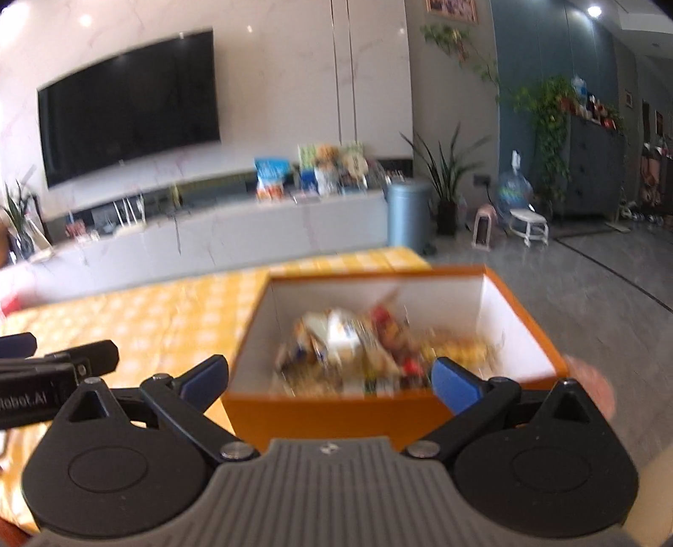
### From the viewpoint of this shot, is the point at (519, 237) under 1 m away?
No

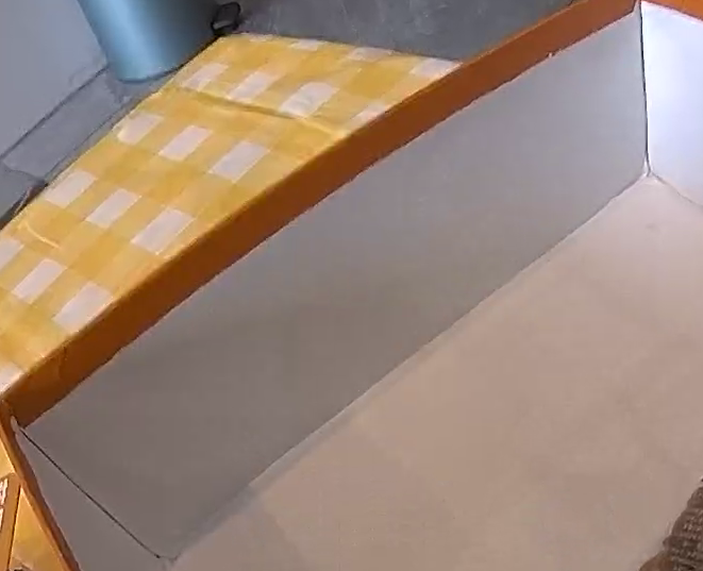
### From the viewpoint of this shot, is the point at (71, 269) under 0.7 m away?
Yes

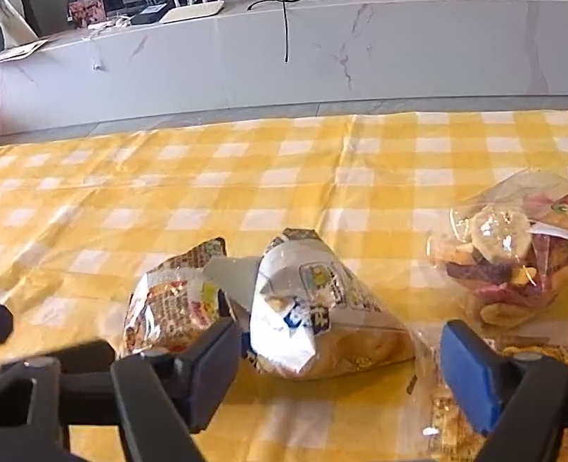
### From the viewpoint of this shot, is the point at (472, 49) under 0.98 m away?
No

